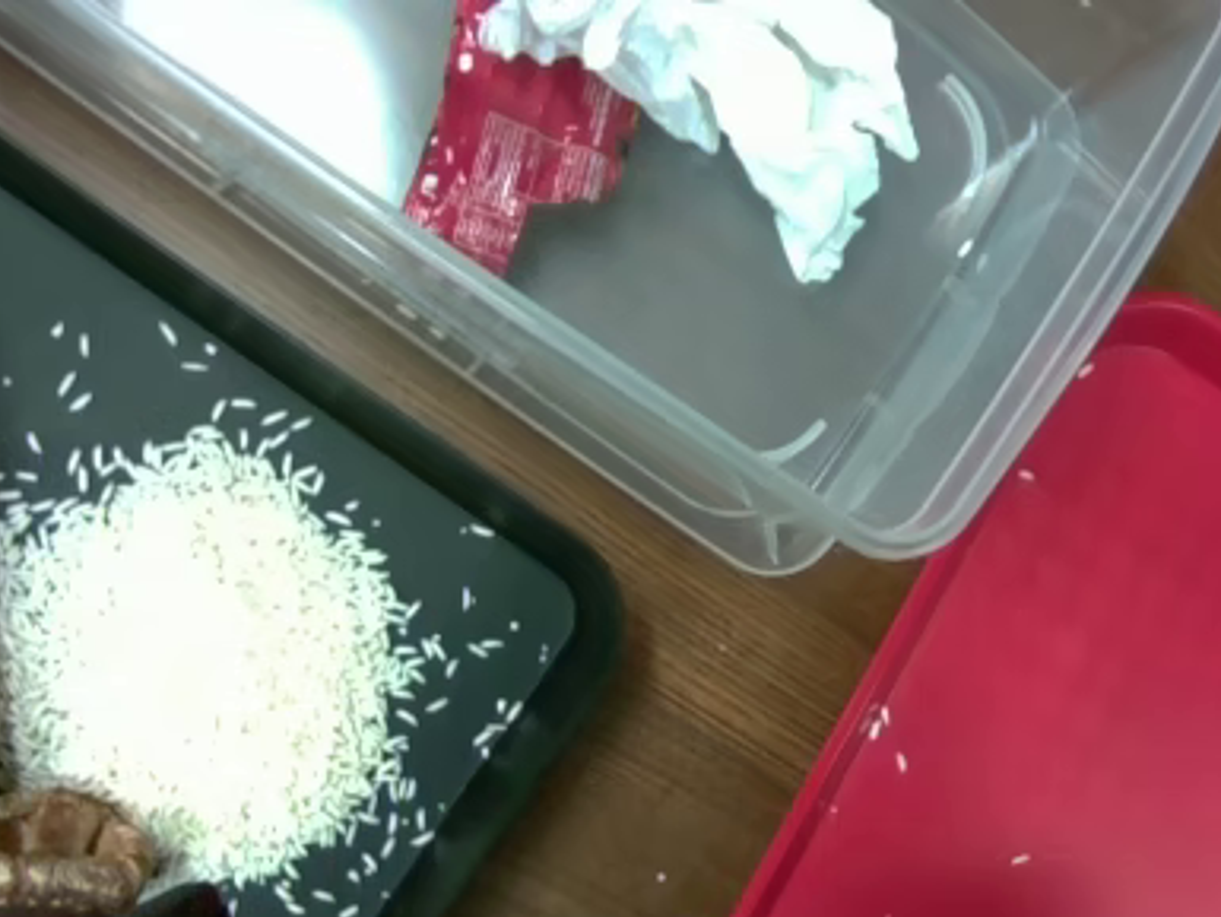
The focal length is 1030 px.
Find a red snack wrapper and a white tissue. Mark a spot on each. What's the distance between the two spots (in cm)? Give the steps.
Red snack wrapper: at (534, 125), depth ≈ 28.3 cm
White tissue: at (765, 74), depth ≈ 29.0 cm
Offset in the image plane ≈ 6.6 cm
Depth offset = 29.0 - 28.3 = 0.7 cm
Straight-line distance = sqrt(offset in the image plane^2 + depth offset^2) = sqrt(6.6^2 + 0.7^2) = 6.6 cm
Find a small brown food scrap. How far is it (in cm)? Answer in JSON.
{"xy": [49, 861], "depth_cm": 25.3}
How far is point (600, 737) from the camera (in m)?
0.312
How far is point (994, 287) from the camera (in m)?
0.324
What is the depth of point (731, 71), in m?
0.287
